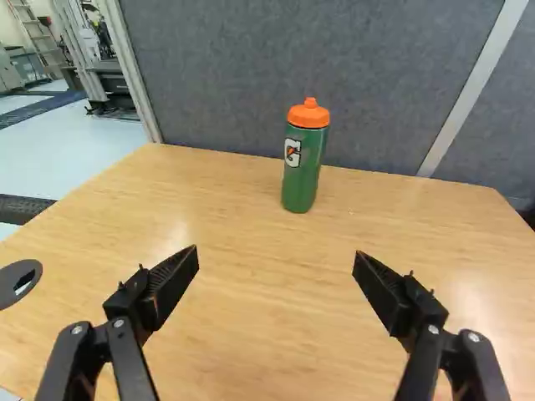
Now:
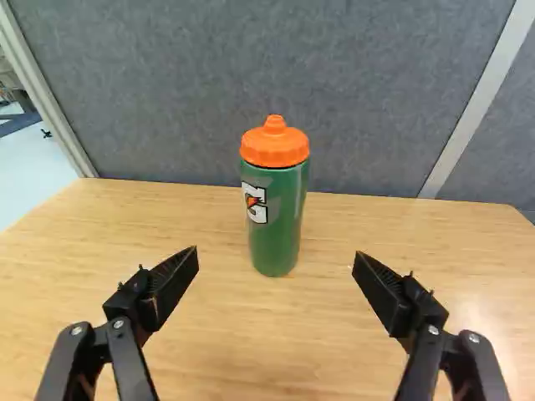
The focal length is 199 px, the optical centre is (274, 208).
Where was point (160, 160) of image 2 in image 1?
[212, 133]
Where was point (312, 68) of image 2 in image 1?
[337, 67]
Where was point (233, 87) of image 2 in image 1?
[277, 78]
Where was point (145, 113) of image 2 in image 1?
[208, 94]
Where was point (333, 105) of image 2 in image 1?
[351, 96]
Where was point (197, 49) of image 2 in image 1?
[254, 49]
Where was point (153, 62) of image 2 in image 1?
[220, 57]
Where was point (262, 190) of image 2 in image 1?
[298, 142]
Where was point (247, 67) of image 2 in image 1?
[288, 64]
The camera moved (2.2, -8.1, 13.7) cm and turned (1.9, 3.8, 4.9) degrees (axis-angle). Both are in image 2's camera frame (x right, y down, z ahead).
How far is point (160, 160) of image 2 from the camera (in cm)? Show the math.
Match in image 1: (212, 133)
Lens distortion: small
Without the rotation = (212, 133) rotated by (-1.9, -3.8, -4.9) degrees = (192, 145)
Disparity in x = 192 − 160 = 32 px
Pixels from centre = 192 − 274 = -82 px
Depth = (focal length × move right − pixels from centre × move ahead) ÷ disparity = (199 × 2.2 − (-82) × 13.7) ÷ 32 = (437.8 − (-1123.4)) ÷ 32 = 1561.2 ÷ 32 = 48.8 cm
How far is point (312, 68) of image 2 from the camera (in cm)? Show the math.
Match in image 1: (337, 67)
Lens distortion: small
Without the rotation = (337, 67) rotated by (-1.9, -3.8, -4.9) degrees = (310, 75)
Disparity in y = 75 − 68 = 7 px, too small to triangulate
Depth ≈ 34.1 cm
